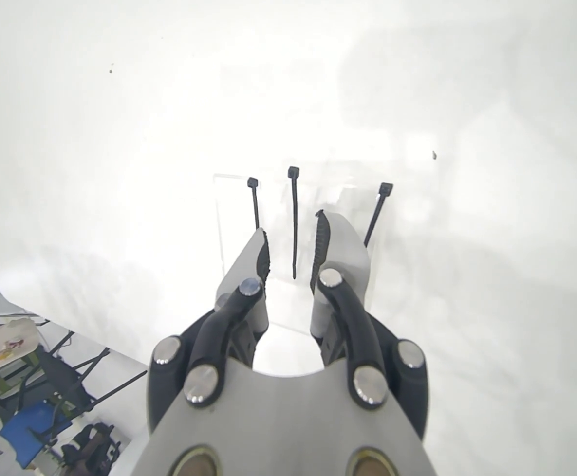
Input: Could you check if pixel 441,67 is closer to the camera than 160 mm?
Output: yes
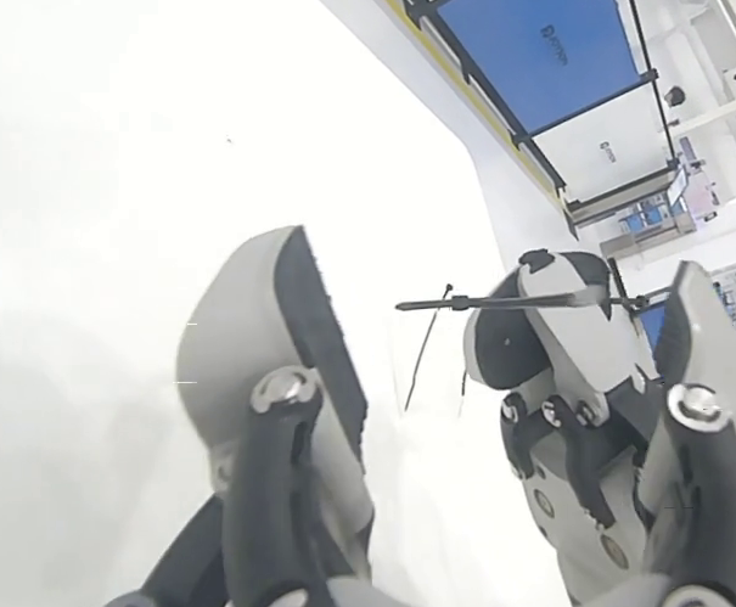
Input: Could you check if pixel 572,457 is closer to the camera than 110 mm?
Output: no
